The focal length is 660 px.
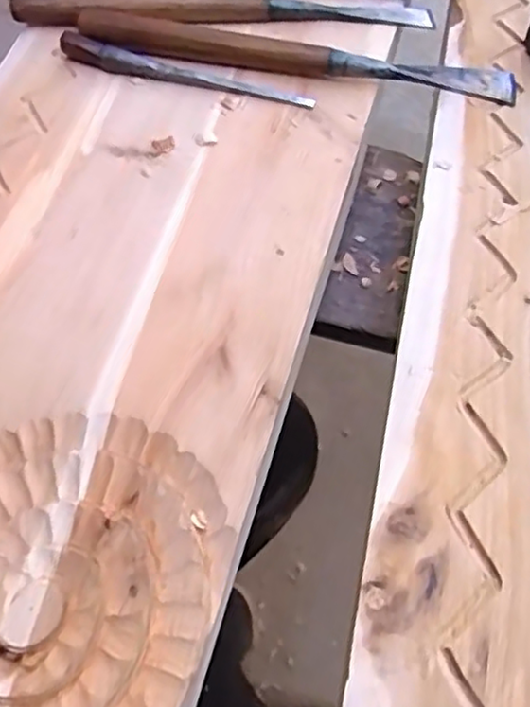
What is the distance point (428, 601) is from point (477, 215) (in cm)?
17.4

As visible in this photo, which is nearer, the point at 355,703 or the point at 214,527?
the point at 355,703

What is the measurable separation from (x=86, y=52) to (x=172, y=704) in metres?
0.317

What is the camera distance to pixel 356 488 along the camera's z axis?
0.873 metres

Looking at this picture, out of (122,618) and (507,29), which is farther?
(507,29)

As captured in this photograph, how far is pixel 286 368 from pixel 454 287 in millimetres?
84

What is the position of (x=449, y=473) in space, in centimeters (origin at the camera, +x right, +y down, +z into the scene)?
(6.9, 4.4, 25.0)

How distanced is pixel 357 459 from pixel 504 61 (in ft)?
2.024

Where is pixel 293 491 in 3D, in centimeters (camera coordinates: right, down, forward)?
(1.9, 8.3, 42.6)

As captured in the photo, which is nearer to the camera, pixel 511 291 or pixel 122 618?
pixel 122 618

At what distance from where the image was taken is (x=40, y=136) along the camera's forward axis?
13.75 inches

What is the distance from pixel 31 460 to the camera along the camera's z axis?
26.4 centimetres

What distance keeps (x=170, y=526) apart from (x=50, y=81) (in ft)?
0.850

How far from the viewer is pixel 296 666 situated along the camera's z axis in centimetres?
78.7

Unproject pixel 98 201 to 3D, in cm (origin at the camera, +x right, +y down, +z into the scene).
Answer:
(-8.0, -7.4, 32.1)

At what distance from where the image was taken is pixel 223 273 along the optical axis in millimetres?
304

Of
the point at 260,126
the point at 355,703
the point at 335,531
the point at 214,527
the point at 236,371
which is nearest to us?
the point at 355,703

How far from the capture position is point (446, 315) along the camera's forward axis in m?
0.283

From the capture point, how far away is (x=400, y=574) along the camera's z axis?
0.770 ft

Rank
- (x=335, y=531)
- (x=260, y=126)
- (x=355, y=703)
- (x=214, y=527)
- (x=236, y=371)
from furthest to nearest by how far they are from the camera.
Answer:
(x=335, y=531) > (x=260, y=126) > (x=236, y=371) > (x=214, y=527) > (x=355, y=703)

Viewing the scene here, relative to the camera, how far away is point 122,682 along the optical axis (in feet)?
0.753

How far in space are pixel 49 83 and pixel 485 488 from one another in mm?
310

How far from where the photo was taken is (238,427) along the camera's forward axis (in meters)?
0.266
